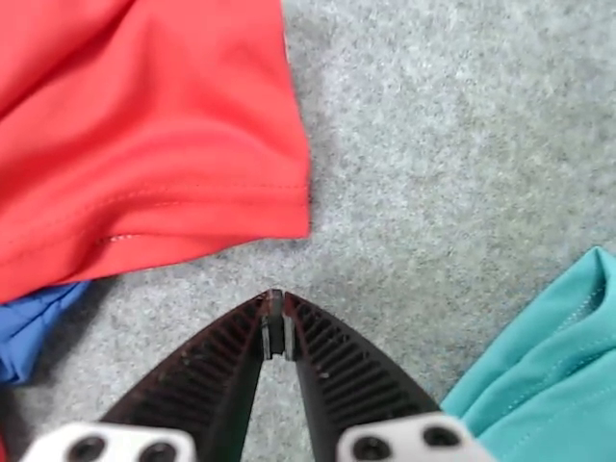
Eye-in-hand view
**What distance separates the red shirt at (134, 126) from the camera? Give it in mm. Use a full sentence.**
Seen from the camera, the red shirt at (134, 126) lies at a depth of 126 mm.

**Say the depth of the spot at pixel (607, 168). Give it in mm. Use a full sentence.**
From the viewpoint of this photo, the spot at pixel (607, 168) is 148 mm away.

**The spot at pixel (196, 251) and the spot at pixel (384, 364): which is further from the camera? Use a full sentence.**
Comparing the spot at pixel (196, 251) with the spot at pixel (384, 364), the object at greater depth is the spot at pixel (196, 251).

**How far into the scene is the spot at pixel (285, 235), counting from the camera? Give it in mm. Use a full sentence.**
The distance between the lens and the spot at pixel (285, 235) is 139 mm.

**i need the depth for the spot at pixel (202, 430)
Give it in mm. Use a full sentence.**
The depth at the spot at pixel (202, 430) is 78 mm.

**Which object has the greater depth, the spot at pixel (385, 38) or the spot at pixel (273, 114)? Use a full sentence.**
As for the spot at pixel (385, 38) and the spot at pixel (273, 114), the farther away is the spot at pixel (385, 38).

